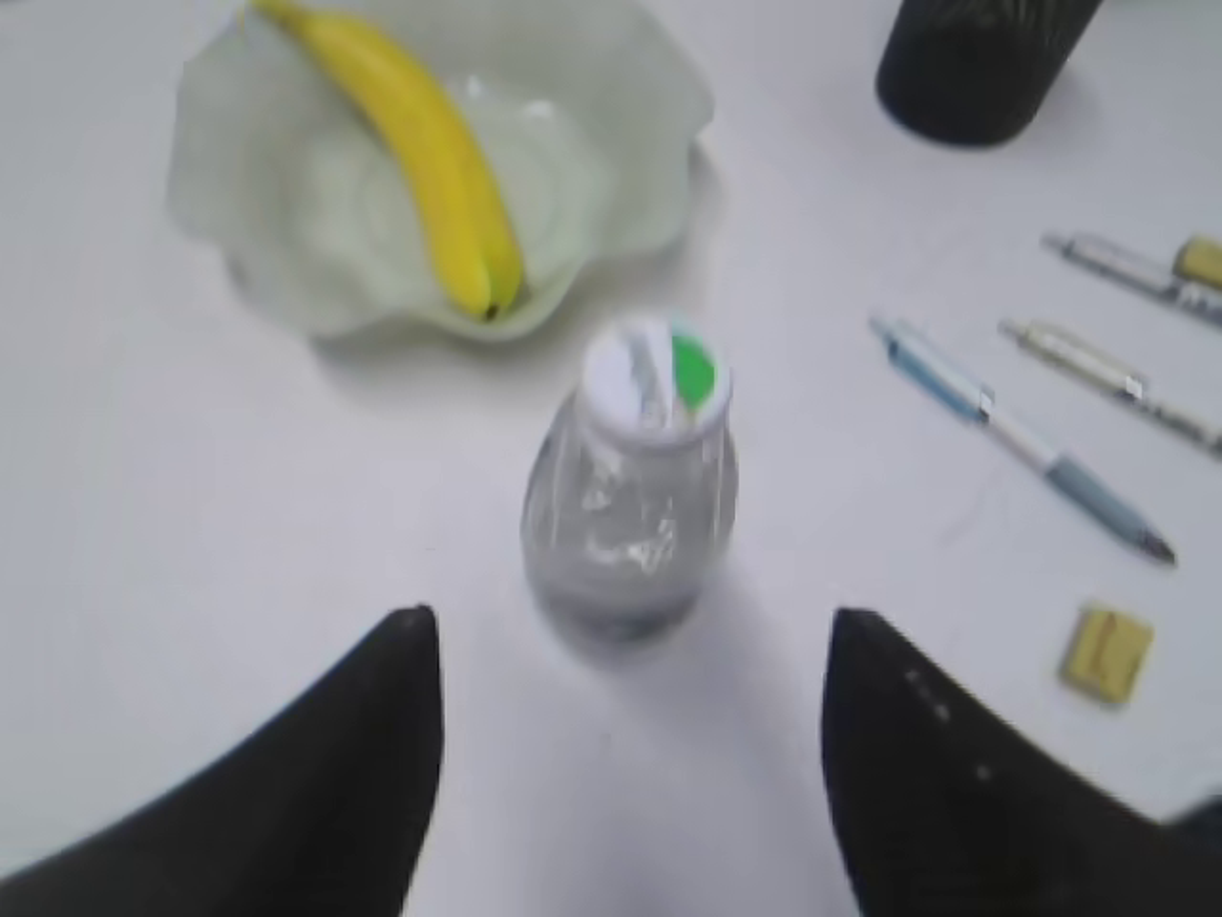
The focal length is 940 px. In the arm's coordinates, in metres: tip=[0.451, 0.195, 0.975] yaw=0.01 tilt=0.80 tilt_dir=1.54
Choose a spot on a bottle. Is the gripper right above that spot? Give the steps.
Bottle: at (634, 478)
Spot straight below the gripper: (595, 798)
Error right in the picture ≈ 0.005 m
Error up in the picture ≈ 0.056 m
Picture right, in the arm's axes = (cos(yaw), sin(yaw)) = (cos(0.01), sin(0.01)) = (1.000, 0.010)
Picture up, in the arm's axes = (-sin(yaw), cos(yaw)) = (-0.010, 1.000)
Move = error right × picture right + error up × picture up = 0.005 × (1.000, 0.010) + 0.056 × (-0.010, 1.000) = (0.004, 0.056) m
Target = tip + move = (0.451, 0.195) + (0.004, 0.056) = (0.455, 0.251) m
Distance to move = √(0.004² + 0.056²) = 0.056 m
Lined up (within 0.02 m)? 0.056 ≥ 0.02, so no
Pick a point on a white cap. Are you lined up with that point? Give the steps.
White cap: at (655, 386)
Spot straight below the gripper: (595, 798)
Error right in the picture ≈ 0.008 m
Error up in the picture ≈ 0.066 m
Picture right, in the arm's axes = (cos(yaw), sin(yaw)) = (cos(0.01), sin(0.01)) = (1.000, 0.010)
Picture up, in the arm's axes = (-sin(yaw), cos(yaw)) = (-0.010, 1.000)
Move = error right × picture right + error up × picture up = 0.008 × (1.000, 0.010) + 0.066 × (-0.010, 1.000) = (0.007, 0.066) m
Target = tip + move = (0.451, 0.195) + (0.007, 0.066) = (0.458, 0.261) m
Distance to move = √(0.007² + 0.066²) = 0.066 m
Lined up (within 0.02 m)? 0.066 ≥ 0.02, so no
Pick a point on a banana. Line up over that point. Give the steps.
Banana: at (405, 104)
Spot straight below the gripper: (595, 798)
Error right in the picture ≈ -0.082 m
Error up in the picture ≈ 0.263 m
Picture right, in the arm's axes = (cos(yaw), sin(yaw)) = (cos(0.01), sin(0.01)) = (1.000, 0.010)
Picture up, in the arm's axes = (-sin(yaw), cos(yaw)) = (-0.010, 1.000)
Move = error right × picture right + error up × picture up = -0.082 × (1.000, 0.010) + 0.263 × (-0.010, 1.000) = (-0.085, 0.262) m
Target = tip + move = (0.451, 0.195) + (-0.085, 0.262) = (0.366, 0.457) m
Distance to move = √((-0.085)² + 0.262²) = 0.275 m
Lined up already (within 0.02 m)? 0.275 ≥ 0.02, so no
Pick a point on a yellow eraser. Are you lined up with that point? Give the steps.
Yellow eraser: at (1110, 644)
Spot straight below the gripper: (595, 798)
Error right in the picture ≈ 0.177 m
Error up in the picture ≈ 0.051 m
Picture right, in the arm's axes = (cos(yaw), sin(yaw)) = (cos(0.01), sin(0.01)) = (1.000, 0.010)
Picture up, in the arm's axes = (-sin(yaw), cos(yaw)) = (-0.010, 1.000)
Move = error right × picture right + error up × picture up = 0.177 × (1.000, 0.010) + 0.051 × (-0.010, 1.000) = (0.176, 0.053) m
Target = tip + move = (0.451, 0.195) + (0.176, 0.053) = (0.627, 0.248) m
Distance to move = √(0.176² + 0.053²) = 0.184 m
Lined up (within 0.02 m)? 0.184 ≥ 0.02, so no
